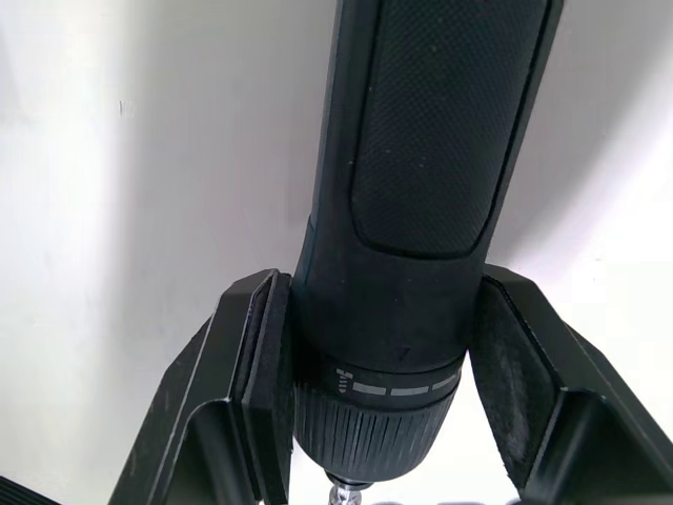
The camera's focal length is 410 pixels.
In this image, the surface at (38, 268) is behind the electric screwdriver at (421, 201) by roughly 6.9 cm.
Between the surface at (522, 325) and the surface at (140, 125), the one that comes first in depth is the surface at (522, 325).
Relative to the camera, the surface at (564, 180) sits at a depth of 9.5 cm.
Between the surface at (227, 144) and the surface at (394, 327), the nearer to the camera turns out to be the surface at (394, 327).
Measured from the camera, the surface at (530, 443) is 6.5 cm away.
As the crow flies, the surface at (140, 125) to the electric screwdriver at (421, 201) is 8.2 cm.
